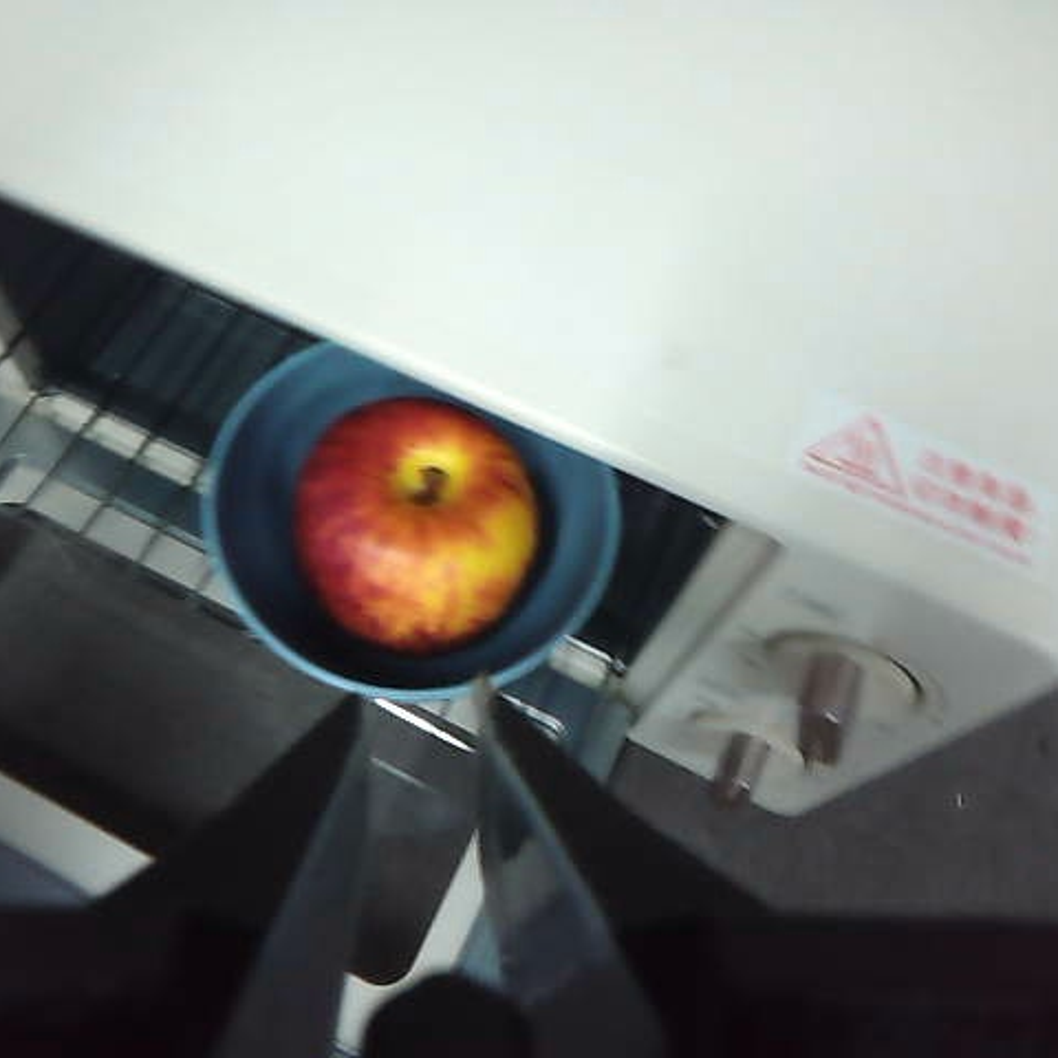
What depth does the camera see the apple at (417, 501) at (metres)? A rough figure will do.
0.28m.
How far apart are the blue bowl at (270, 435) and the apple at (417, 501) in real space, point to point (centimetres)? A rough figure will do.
6cm.
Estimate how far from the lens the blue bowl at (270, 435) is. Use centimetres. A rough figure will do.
31cm.
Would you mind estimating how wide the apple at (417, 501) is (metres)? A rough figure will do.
0.07m.
